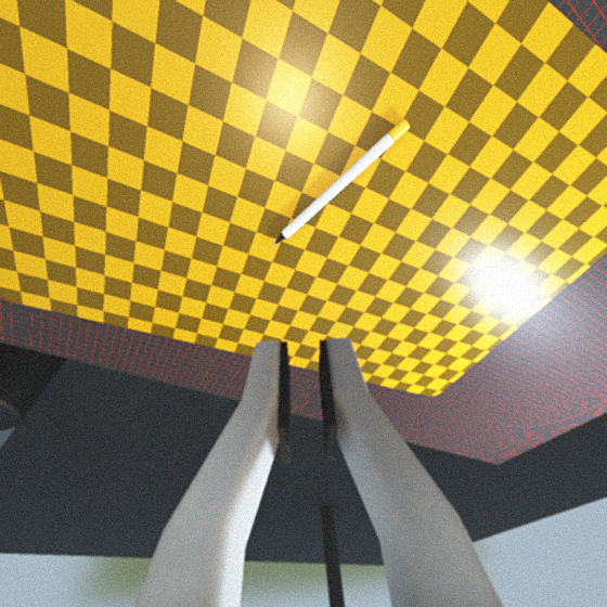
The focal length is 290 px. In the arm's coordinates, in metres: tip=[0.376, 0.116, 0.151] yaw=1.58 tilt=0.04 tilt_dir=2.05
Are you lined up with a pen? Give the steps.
Pen: pixel (345, 179)
Spot straight below the gripper: (288, 196)
Gap right in the image ≈ 0.044 m
Gap up in the image ≈ 0.014 m
Image right, in the arm's axes = (cos(yaw), sin(yaw)) = (cos(1.58), sin(1.58)) = (-0.009, 1.000)
Image up, in the arm's axes = (-sin(yaw), cos(yaw)) = (-1.000, -0.009)
Move = gap right × image right + gap up × image up = 0.044 × (-0.009, 1.000) + 0.014 × (-1.000, -0.009) = (-0.014, 0.044) m
Target = tip + move = (0.376, 0.116) + (-0.014, 0.044) = (0.362, 0.160) m
Length of the move = √((-0.014)² + 0.044²) = 0.046 m
Lined up (within 0.02 m)? 0.046 ≥ 0.02, so no
